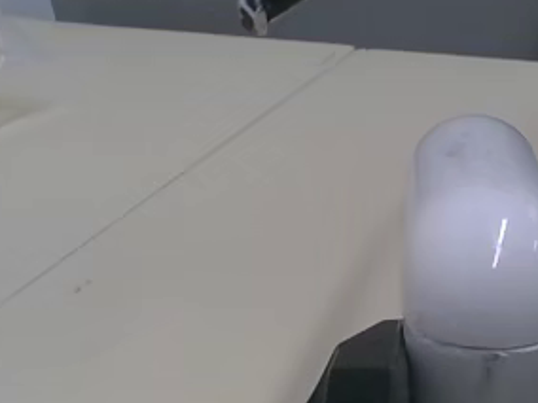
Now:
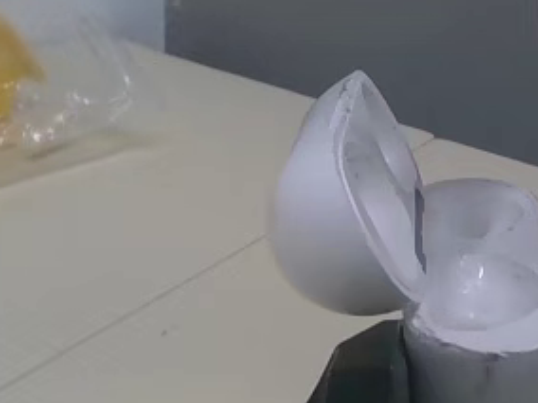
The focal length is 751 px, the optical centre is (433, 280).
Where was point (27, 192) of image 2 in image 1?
out of view
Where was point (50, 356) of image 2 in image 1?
out of view
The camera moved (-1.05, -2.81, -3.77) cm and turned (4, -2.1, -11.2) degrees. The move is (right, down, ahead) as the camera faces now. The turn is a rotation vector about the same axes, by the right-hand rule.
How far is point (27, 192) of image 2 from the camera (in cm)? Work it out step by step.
In image 1: out of view, so can't triangulate
Estimated depth ≈ 46.2 cm
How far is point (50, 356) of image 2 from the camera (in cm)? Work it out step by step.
In image 1: out of view, so can't triangulate
Estimated depth ≈ 32.3 cm
